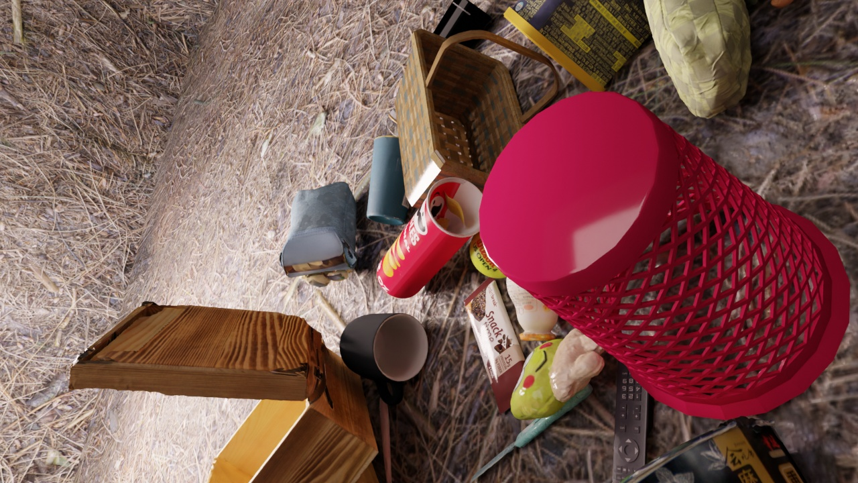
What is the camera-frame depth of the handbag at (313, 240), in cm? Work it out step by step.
Edges: (321, 186), (320, 286)
Real span across the view: about 16.5 cm
Span in pixels = sqrt((321 - 320)^2 + (286 - 186)^2) = 100 px
Focal length: about 620 px
Depth = focal length * real span / span in pixels = 620 * 16.5 / 100 = 102.3 cm
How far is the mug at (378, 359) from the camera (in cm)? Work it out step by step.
Edges: (390, 313), (390, 406)
Real span across the view: about 12.1 cm
Span in pixels = 406 - 313 = 93 px
Depth = focal length * real span / span in pixels = 620 * 12.1 / 93 = 80.7 cm
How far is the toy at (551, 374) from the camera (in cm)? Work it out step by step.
Edges: (511, 412), (593, 342)
Real span across the view: about 10.1 cm
Span in pixels = sqrt((593 - 511)^2 + (412 - 342)^2) = 108 px
Depth = focal length * real span / span in pixels = 620 * 10.1 / 108 = 58.0 cm
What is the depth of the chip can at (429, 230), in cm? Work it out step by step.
Edges: (471, 183), (394, 297)
Real span across the view: about 16.7 cm
Span in pixels = sqrt((471 - 394)^2 + (297 - 183)^2) = 138 px
Depth = focal length * real span / span in pixels = 620 * 16.7 / 138 = 75.0 cm
